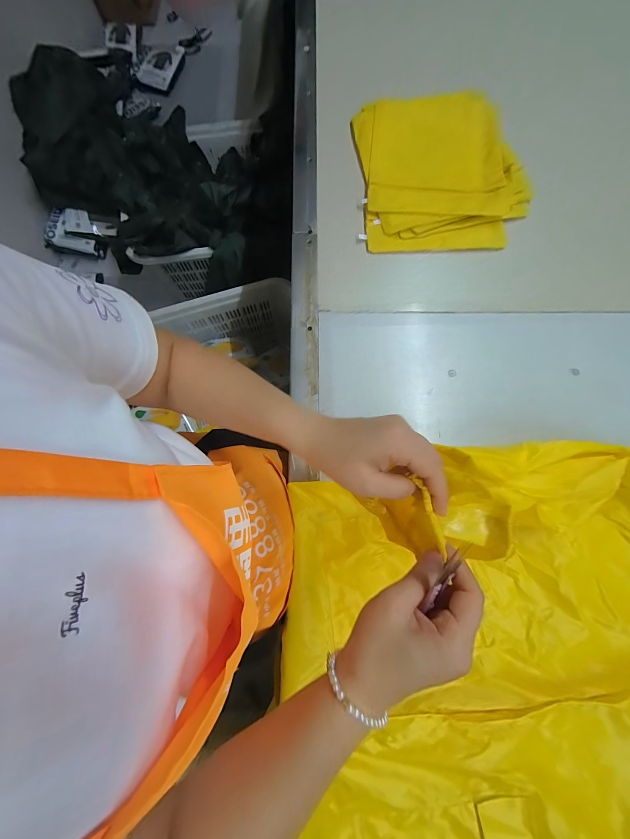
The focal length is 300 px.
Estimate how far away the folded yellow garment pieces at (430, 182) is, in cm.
59.9
